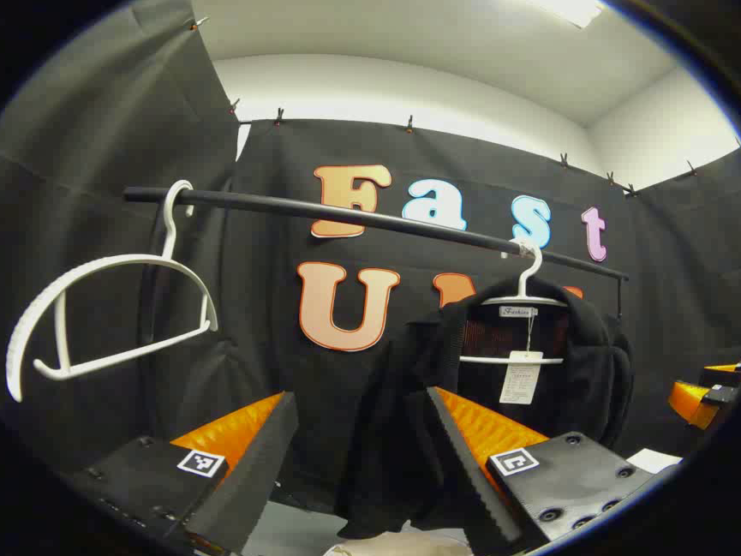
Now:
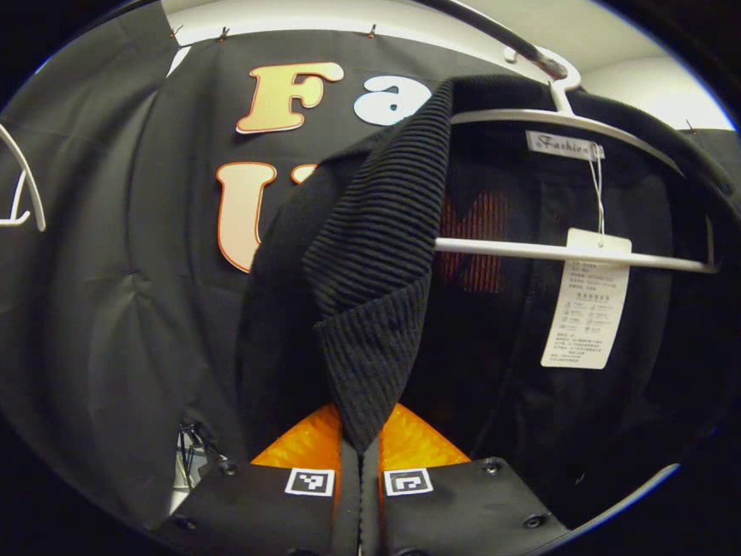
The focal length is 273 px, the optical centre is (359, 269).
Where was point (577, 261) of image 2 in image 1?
[513, 363]
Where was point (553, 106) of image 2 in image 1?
[517, 291]
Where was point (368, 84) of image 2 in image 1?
[412, 189]
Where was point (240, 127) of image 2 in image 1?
[314, 231]
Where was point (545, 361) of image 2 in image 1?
[501, 401]
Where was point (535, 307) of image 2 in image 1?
[496, 380]
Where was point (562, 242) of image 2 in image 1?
[507, 356]
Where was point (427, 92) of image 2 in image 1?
[458, 197]
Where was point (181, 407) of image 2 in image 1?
hidden
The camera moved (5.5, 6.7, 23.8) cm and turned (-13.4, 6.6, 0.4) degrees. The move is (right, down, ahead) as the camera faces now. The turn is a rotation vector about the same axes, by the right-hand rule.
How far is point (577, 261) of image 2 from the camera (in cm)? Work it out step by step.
Same point in image 1: (513, 363)
Lens distortion: too large to triangulate
Depth ≈ 10.6 cm
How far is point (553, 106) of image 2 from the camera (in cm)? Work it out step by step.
Same point in image 1: (517, 291)
Lens distortion: too large to triangulate
Depth ≈ 10.6 cm
